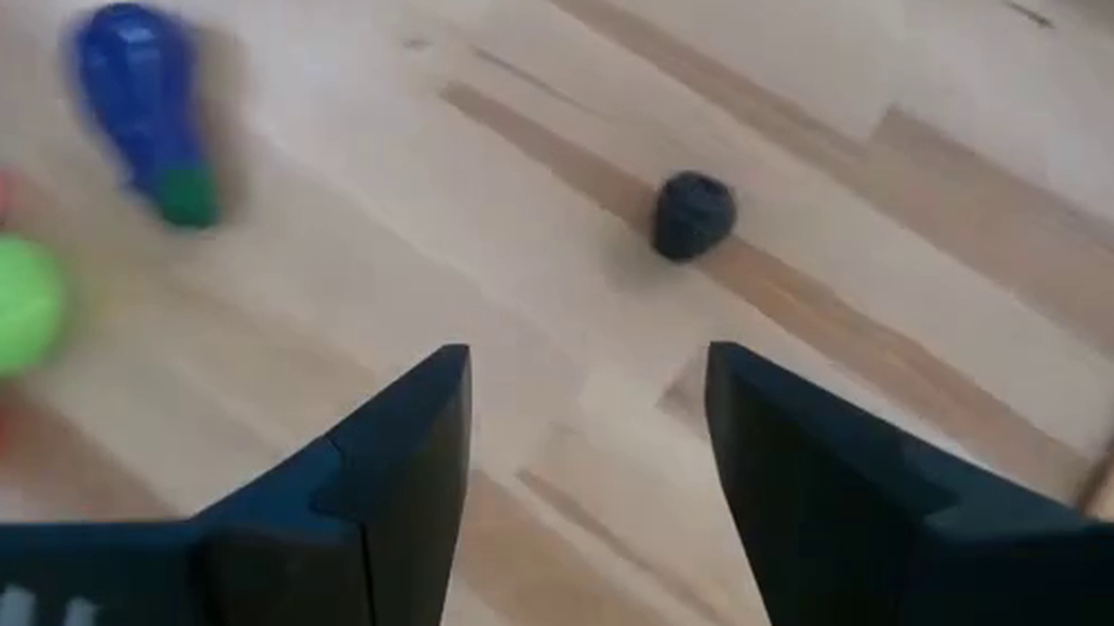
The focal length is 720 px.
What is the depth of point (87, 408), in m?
0.269
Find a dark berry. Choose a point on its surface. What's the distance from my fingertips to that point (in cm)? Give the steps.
Where the fingertips would meet: pixel (596, 374), depth ≈ 10.9 cm
Dark berry: pixel (691, 217), depth ≈ 20.3 cm
Forward = object depth - fingertip depth = 20.3 - 10.9 = 9.4 cm
Right of the fingertips ≈ 3.6 cm
Down from the fingertips ≈ -2.9 cm
Straight-line distance = sqrt(forward^2 + right^2 + down^2) = sqrt(9.4^2 + 3.6^2 + (-2.9)^2) = 10.5 cm
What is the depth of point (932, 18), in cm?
20.6
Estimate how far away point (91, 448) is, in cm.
27.0
